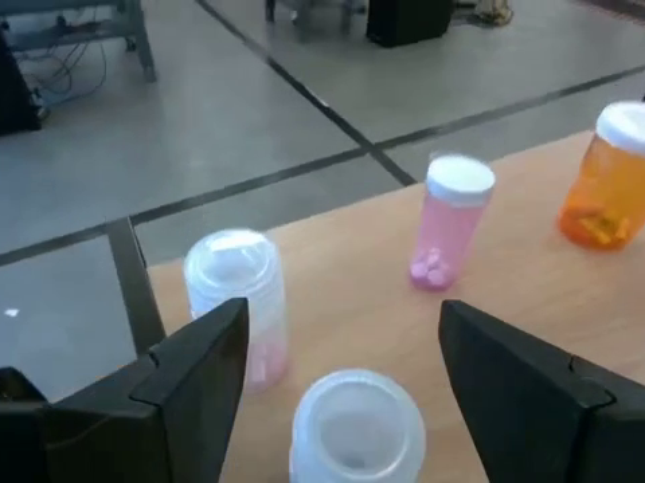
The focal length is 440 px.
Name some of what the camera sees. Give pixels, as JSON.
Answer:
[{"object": "whitish bottle", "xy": [350, 423]}]

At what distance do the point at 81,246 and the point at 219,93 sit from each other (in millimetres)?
1281

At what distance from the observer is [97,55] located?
274.7 centimetres

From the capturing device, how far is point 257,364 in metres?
0.161

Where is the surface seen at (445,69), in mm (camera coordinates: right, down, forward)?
(784, -1104, 2801)

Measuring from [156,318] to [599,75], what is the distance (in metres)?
3.354

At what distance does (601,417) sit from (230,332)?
0.201ft

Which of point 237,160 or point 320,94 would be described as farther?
point 320,94

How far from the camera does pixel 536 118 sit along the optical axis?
2.343 m

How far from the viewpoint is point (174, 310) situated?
0.659 ft

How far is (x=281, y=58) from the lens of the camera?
9.384 feet

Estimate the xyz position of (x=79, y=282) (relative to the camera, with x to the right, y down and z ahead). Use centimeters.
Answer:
(-82.2, 13.9, 144.8)

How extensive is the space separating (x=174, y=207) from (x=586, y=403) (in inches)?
71.02

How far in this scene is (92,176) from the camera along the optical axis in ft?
6.198

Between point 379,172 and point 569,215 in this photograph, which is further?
point 379,172

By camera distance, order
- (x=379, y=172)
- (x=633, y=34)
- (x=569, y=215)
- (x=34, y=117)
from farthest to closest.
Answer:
(x=633, y=34) → (x=34, y=117) → (x=379, y=172) → (x=569, y=215)

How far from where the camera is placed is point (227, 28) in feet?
10.553

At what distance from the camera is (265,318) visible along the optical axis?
0.490 ft
